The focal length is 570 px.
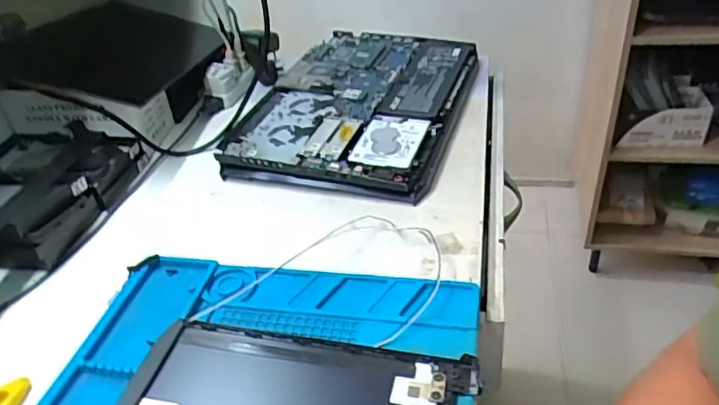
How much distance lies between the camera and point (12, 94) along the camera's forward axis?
0.748m

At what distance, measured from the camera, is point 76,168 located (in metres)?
0.650

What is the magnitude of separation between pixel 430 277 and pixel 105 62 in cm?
61.6

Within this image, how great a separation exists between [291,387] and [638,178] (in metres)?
1.220

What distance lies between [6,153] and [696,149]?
1.280 m

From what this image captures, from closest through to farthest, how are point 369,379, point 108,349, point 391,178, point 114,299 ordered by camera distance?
point 369,379
point 108,349
point 114,299
point 391,178

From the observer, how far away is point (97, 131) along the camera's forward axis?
2.458 feet

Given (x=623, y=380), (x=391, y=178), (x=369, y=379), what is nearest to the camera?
(x=369, y=379)

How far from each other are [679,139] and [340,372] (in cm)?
107.9

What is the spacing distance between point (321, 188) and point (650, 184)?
1.153 meters

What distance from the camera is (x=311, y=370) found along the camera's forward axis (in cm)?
43.3

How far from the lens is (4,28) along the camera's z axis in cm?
75.4

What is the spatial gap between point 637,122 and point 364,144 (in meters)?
0.820

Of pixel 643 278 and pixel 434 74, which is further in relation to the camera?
pixel 643 278

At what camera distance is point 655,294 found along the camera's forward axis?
143.0cm

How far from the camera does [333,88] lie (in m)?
0.806

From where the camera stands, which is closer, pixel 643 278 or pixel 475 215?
pixel 475 215

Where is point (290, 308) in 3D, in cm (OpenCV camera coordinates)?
(-6.0, 9.1, 49.7)

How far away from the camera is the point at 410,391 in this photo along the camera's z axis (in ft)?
1.358

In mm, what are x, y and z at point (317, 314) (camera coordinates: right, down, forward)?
(-36, 95, 489)

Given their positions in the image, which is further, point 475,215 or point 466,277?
point 475,215

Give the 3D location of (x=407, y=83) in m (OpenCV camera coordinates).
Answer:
(0.064, -0.160, 0.773)

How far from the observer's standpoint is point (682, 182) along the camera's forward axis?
4.471ft
